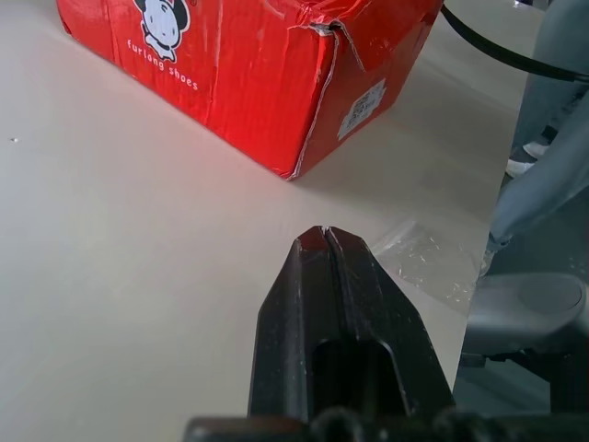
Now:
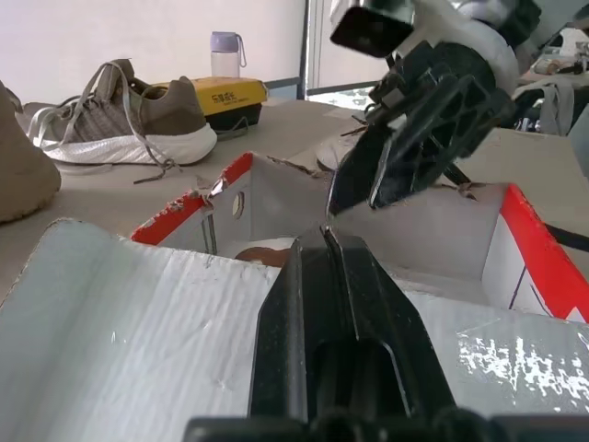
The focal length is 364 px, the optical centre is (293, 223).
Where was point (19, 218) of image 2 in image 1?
out of view
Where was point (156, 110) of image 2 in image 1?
out of view
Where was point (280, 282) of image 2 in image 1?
on the gripper
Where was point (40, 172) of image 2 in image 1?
out of view
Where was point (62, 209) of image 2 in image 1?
out of view
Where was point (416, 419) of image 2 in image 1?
on the gripper
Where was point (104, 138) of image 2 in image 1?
out of view
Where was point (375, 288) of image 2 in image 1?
on the gripper
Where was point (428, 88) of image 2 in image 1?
out of view
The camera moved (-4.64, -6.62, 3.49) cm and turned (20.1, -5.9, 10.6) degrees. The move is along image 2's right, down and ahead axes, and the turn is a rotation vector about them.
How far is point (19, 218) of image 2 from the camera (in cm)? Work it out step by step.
Match in image 1: out of view, so can't triangulate
Estimated depth ≈ 31.5 cm
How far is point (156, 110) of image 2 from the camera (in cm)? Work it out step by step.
Match in image 1: out of view, so can't triangulate
Estimated depth ≈ 42.0 cm
